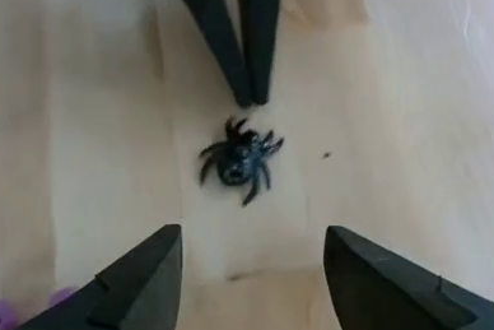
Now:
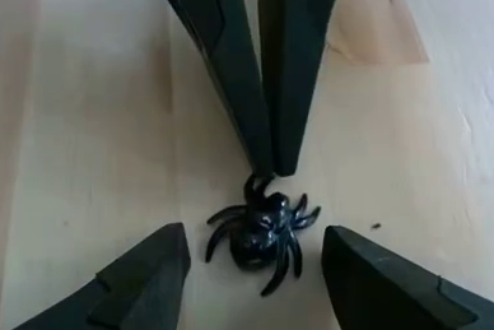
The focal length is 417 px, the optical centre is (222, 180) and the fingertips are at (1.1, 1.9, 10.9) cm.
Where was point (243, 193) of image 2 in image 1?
[225, 131]
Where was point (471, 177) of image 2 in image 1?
[400, 112]
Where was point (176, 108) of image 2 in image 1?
[166, 68]
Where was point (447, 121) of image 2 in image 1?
[383, 68]
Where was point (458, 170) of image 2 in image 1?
[391, 107]
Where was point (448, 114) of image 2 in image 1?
[385, 62]
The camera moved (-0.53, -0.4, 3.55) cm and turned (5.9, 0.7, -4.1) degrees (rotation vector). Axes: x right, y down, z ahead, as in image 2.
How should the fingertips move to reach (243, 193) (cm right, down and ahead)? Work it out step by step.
Same point in image 1: (225, 131)
Lens distortion: small
With the camera's turn undone = (225, 131) rotated by (-5.9, -0.7, 4.1) degrees = (222, 174)
Shift in x = 222 − 243 = -21 px
Pixels from centre = 222 − 222 = 0 px
Depth = (focal length × move right − pixels from centre × move ahead) ÷ shift = (417 × (-0.53) − 0 × 3.55) ÷ (-21) = (-221.01 − 0) ÷ (-21) = -221.01 ÷ (-21) = 10.5 cm
Right of the camera = (x − centre x) × depth ÷ focal length = (243 − 222) × 10.5 ÷ 417 = 0.5 cm
Down from the camera = (y − centre y) × depth ÷ focal length = (193 − 180) × 10.5 ÷ 417 = 0.3 cm
From the fingertips = (right, down, depth) − fingertips = (0.5, 0.3, 10.5) − (1.1, 1.9, 10.9) = (-0.6, -1.6, -0.4) cm
Between the fingers? maybe
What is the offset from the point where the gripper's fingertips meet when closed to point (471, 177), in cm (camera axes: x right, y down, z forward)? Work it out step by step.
Same point in image 1: (400, 112)
Lens distortion: small
With the camera's turn undone = (400, 112) rotated by (-5.9, -0.7, 4.1) degrees = (395, 168)
Shift in x = 395 − 471 = -76 px
Pixels from centre = 395 − 222 = 173 px
Depth = (focal length × move right − pixels from centre × move ahead) ÷ shift = (417 × (-0.53) − 173 × 3.55) ÷ (-76) = (-221.01 − 614.15) ÷ (-76) = -835.16 ÷ (-76) = 11.0 cm
Right of the camera = (x − centre x) × depth ÷ focal length = (471 − 222) × 11.0 ÷ 417 = 6.6 cm
Down from the camera = (y − centre y) × depth ÷ focal length = (177 − 180) × 11.0 ÷ 417 = -0.1 cm
From the fingertips = (right, down, depth) − fingertips = (6.6, -0.1, 11.0) − (1.1, 1.9, 10.9) = (5.5, -2.0, 0.1) cm
Between the fingers? no
